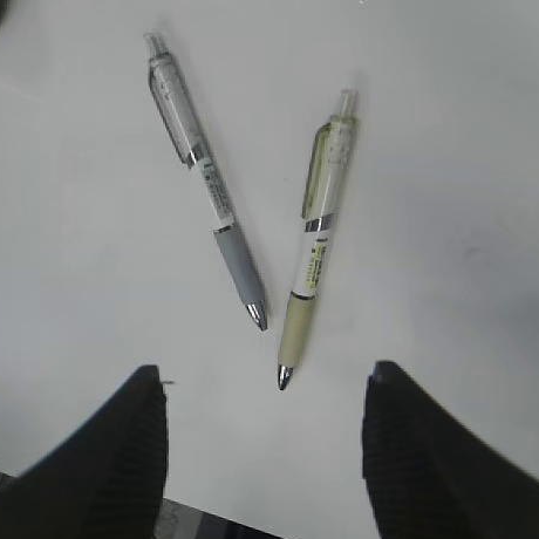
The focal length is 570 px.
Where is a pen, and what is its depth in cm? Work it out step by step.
Location: (164, 75)
Opposite edges: (147, 34), (262, 329)
Span in pixels = sqrt((262 - 147)^2 + (329 - 34)^2) = 317 px
Physical span: about 14.9 cm
Depth = focal length * physical span / span in pixels = 570 * 14.9 / 317 = 26.8 cm
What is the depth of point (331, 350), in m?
0.286
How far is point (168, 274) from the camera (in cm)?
30.4
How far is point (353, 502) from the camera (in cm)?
31.0
